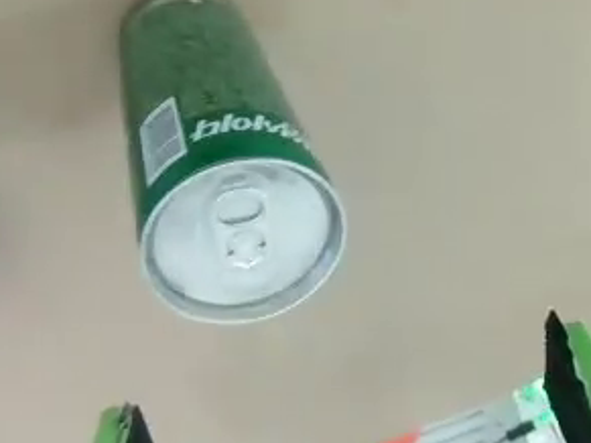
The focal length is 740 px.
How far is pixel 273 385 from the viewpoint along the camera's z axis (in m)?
0.430

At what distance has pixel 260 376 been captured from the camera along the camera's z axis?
0.422 metres

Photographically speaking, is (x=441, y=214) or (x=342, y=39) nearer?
(x=342, y=39)

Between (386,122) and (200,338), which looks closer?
(386,122)

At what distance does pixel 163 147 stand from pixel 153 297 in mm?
193

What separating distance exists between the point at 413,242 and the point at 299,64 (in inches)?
4.98

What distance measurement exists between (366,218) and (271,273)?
0.587 ft

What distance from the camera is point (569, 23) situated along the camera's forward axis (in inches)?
12.48

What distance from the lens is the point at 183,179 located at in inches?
6.60

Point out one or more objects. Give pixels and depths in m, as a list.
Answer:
- green can (224, 161): 0.168 m

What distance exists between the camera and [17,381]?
0.381 m

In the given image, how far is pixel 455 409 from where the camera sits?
49.7 cm

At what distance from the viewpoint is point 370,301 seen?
403 millimetres

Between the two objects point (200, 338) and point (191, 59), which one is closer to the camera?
point (191, 59)

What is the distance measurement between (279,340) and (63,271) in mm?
128

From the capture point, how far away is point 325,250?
190 mm

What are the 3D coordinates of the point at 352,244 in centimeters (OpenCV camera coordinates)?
(2.9, 1.2, 37.3)

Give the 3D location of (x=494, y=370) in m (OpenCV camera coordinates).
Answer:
(0.133, 0.101, 0.478)
